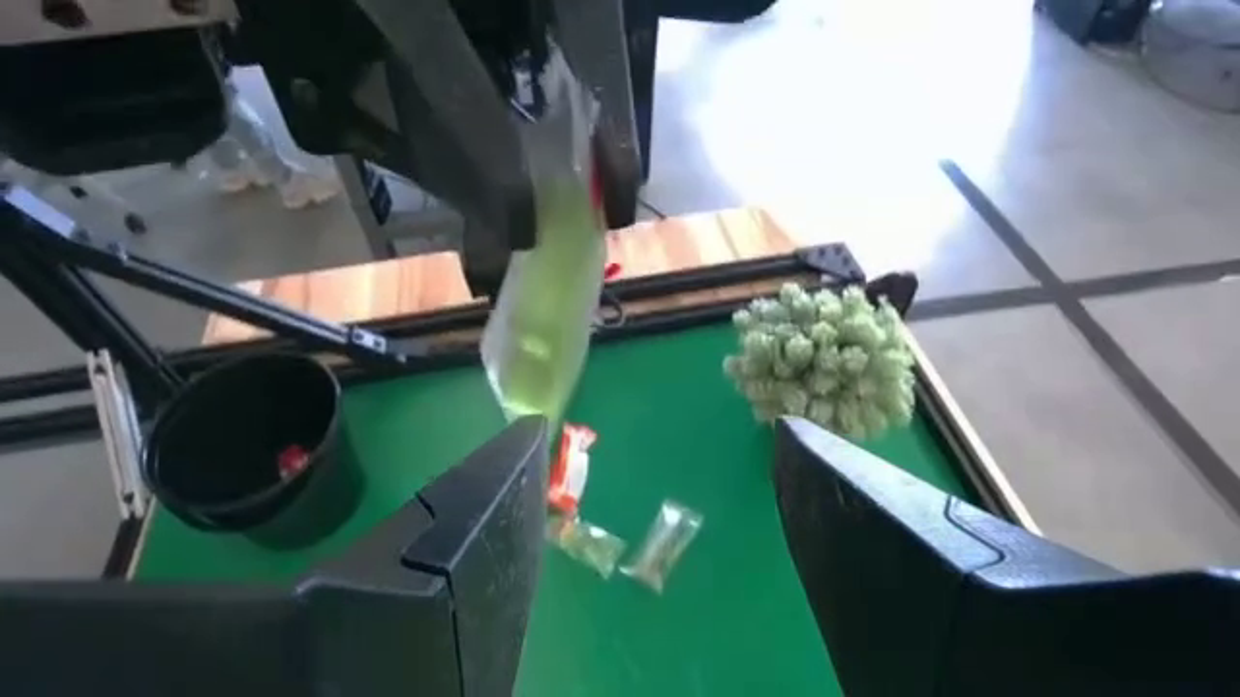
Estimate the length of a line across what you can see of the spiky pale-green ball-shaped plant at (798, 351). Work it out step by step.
Physical size ≈ 14.4 cm
Edges: (737, 339), (913, 375)
Apparent size = √((913 − 737)² + (375 − 339)²) = 180 px
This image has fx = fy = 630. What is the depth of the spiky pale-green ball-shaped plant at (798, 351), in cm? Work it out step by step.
Distance from the camera = focal length × physical size / apparent size = 630 × 14.4 / 180 = 50.4 cm
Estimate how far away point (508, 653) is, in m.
0.081
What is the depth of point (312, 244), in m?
2.050
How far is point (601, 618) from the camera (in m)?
0.494
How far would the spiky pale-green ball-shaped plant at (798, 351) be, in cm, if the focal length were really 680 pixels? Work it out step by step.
Distance from the camera = focal length × physical size / apparent size = 680 × 14.4 / 180 = 54.4 cm
